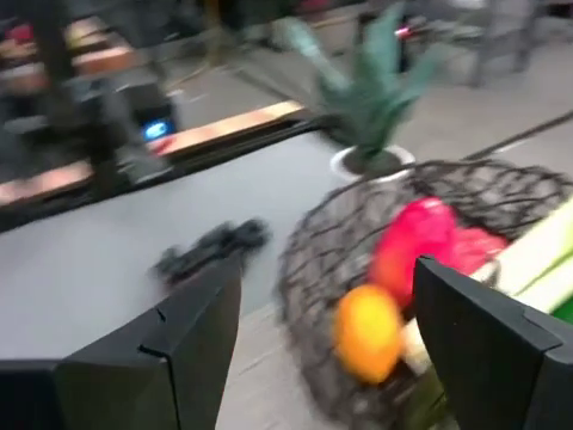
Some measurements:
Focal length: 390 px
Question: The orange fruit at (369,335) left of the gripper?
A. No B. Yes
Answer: A

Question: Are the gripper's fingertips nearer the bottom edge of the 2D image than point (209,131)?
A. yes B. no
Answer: A

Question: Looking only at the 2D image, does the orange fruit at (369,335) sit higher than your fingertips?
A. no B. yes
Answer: A

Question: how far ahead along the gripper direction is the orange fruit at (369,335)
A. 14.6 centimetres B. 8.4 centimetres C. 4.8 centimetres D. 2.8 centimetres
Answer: A

